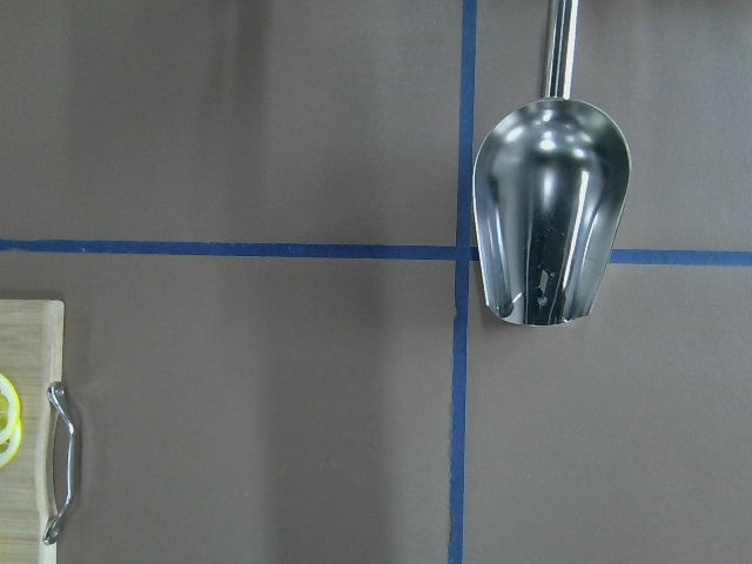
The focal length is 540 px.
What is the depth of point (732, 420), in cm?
36.6
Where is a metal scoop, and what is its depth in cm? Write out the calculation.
Pixel: (552, 165)
Opposite edges: (476, 162), (629, 162)
Apparent span = 629 - 476 = 153 px
True span ≈ 9.4 cm
Depth = focal length * true span / apparent span = 540 * 9.4 / 153 = 33.2 cm
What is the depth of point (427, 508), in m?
0.39
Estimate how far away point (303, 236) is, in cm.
40.1
